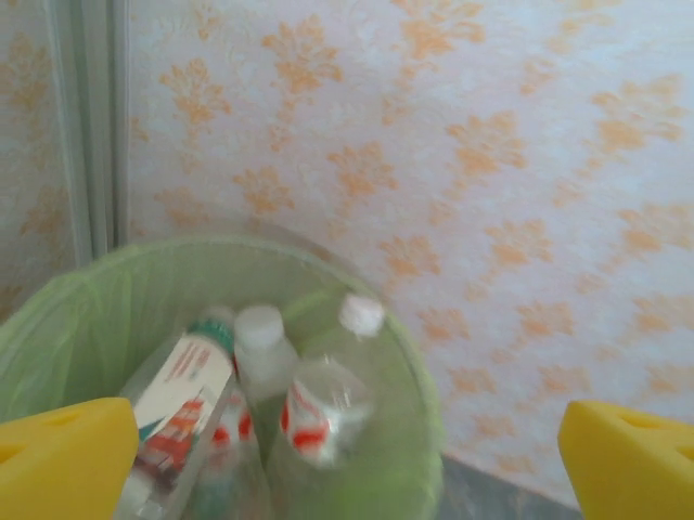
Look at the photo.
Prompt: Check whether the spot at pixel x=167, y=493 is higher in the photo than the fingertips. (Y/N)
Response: N

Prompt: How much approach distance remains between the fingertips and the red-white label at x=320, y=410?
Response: 15.9 cm

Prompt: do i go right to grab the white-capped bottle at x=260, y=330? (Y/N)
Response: N

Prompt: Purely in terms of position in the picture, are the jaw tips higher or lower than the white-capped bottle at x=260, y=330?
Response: Lower

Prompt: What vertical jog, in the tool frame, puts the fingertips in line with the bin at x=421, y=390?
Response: Down: 14.4 cm

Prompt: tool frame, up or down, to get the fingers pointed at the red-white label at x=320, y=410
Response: Down

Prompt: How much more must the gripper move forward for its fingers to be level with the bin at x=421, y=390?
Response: 16.5 cm

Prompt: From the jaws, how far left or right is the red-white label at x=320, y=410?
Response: Left: 1.9 cm

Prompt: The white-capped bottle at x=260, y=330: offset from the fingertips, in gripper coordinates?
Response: Left: 7.0 cm, down: 13.1 cm, forward: 21.8 cm

